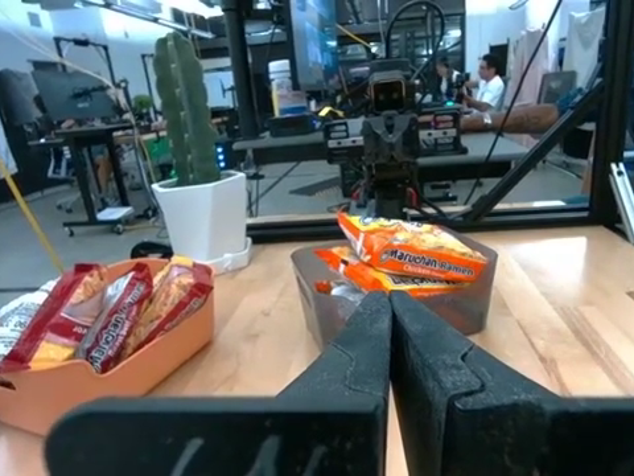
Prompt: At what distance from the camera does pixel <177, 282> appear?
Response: approximately 40.6 centimeters

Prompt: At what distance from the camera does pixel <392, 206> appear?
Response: approximately 71.8 centimeters

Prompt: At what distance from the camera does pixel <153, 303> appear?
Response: approximately 40.1 centimeters

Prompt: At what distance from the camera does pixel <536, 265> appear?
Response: approximately 56.7 centimeters

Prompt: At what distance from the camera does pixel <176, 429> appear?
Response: approximately 3.6 centimeters

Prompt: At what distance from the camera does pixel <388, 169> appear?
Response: approximately 68.3 centimeters

